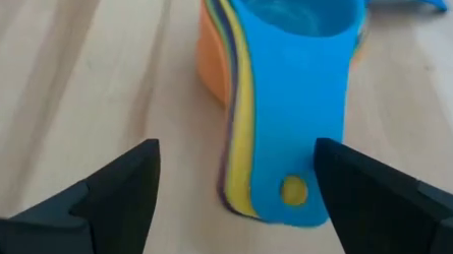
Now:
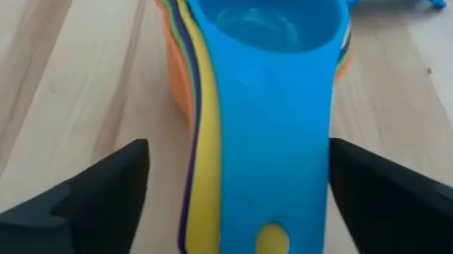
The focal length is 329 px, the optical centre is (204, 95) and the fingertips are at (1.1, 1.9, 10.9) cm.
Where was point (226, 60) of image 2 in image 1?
[261, 42]
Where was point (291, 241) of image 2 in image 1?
[309, 190]
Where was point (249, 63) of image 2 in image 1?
[282, 43]
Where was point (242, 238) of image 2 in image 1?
[269, 186]
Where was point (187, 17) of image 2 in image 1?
[226, 3]
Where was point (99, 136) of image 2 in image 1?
[132, 110]
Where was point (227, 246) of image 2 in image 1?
[256, 192]
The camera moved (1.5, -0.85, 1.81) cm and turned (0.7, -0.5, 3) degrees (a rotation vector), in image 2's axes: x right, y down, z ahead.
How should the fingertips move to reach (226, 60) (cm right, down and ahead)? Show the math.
Match in image 1: (261, 42)
Lens distortion: small
With the camera's turn undone = (261, 42) rotated by (-0.7, 0.5, -3) degrees = (261, 43)
Parallax in x = 261 - 226 = 35 px
Pixels from centre = 261 - 204 = 57 px
Depth = (focal length * move right - pixels from centre * move ahead) / parallax = (329 * 1.5 - 57 * 1.81) / 35 = (493.5 - 103.17) / 35 = 390.33 / 35 = 11.2 cm
Right of the camera = (x - centre x) * depth / focal length = (226 - 204) * 11.2 / 329 = 0.7 cm
Down from the camera = (y - centre y) * depth / focal length = (60 - 95) * 11.2 / 329 = -1.2 cm
From the fingertips = (right, down, depth) - fingertips = (0.7, -1.2, 11.2) - (1.1, 1.9, 10.9) = (-0.4, -3.1, 0.3) cm
Would closing now pinch that exact spot? no
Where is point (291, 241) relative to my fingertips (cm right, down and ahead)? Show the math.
Match in image 1: (309, 190)
Lens distortion: small
With the camera's turn undone = (309, 190) rotated by (-0.7, 0.5, -3) degrees = (318, 189)
Parallax in y = 189 - 241 = -52 px
Pixels from centre = 189 - 95 = 94 px
Depth = (focal length * move down - pixels from centre * move ahead) / parallax = (329 * (-0.85) - 94 * 1.81) / (-52) = (-279.65 - 170.14) / (-52) = -449.79 / (-52) = 8.6 cm
Right of the camera = (x - centre x) * depth / focal length = (291 - 204) * 8.6 / 329 = 2.3 cm
Down from the camera = (y - centre y) * depth / focal length = (241 - 95) * 8.6 / 329 = 3.8 cm
From the fingertips = (right, down, depth) - fingertips = (2.3, 3.8, 8.6) - (1.1, 1.9, 10.9) = (1.2, 1.9, -2.3) cm
Would closing now pinch that exact spot? maybe
